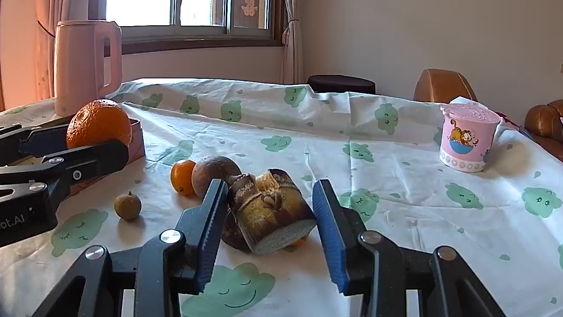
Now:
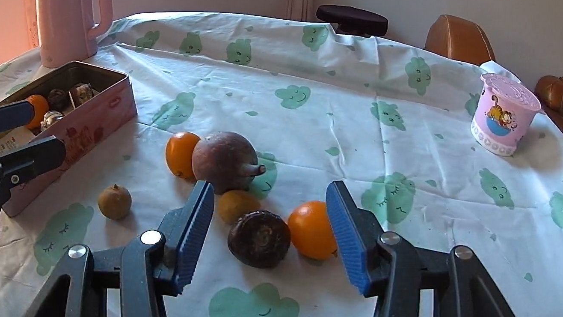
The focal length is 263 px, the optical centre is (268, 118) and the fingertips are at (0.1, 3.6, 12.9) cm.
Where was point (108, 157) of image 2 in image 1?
[121, 181]
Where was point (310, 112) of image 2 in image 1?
[290, 153]
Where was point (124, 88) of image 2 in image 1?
[136, 130]
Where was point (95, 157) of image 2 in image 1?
[110, 181]
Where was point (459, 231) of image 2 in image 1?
[423, 228]
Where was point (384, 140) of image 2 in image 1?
[353, 168]
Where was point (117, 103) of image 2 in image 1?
[130, 141]
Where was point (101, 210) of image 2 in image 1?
[116, 210]
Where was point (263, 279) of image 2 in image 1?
[246, 260]
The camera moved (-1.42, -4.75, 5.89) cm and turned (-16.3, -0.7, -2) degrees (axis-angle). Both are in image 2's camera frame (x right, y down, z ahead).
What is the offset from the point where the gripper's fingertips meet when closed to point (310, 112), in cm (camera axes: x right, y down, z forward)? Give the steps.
Same point in image 1: (290, 153)
Lens distortion: small
With the camera's turn undone = (290, 153) rotated by (16.3, 0.7, 2) degrees = (293, 78)
Parallax in y = 78 − 112 = -34 px
Pixels from centre = 78 − 118 = -40 px
Depth = (focal length × move down − pixels from centre × move ahead) ÷ parallax = (263 × (-4.75) − (-40) × 5.89) ÷ (-34) = (-1249.25 − (-235.6)) ÷ (-34) = -1013.65 ÷ (-34) = 29.8 cm
Right of the camera ≈ 4.9 cm
Down from the camera ≈ -0.6 cm
From the fingertips = (right, down, depth) − fingertips = (4.9, -0.6, 29.8) − (0.1, 3.6, 12.9) = (4.8, -4.2, 16.9) cm
Would closing now pinch that exact spot? no
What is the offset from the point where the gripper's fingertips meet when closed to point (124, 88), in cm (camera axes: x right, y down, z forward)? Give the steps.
Same point in image 1: (136, 130)
Lens distortion: too large to triangulate
Estimated depth ≈ 25.1 cm
Right of the camera ≈ -15.4 cm
Down from the camera ≈ -3.2 cm
From the fingertips = (right, down, depth) − fingertips = (-15.4, -3.2, 25.1) − (0.1, 3.6, 12.9) = (-15.5, -6.8, 12.2) cm
Would closing now pinch that exact spot? no
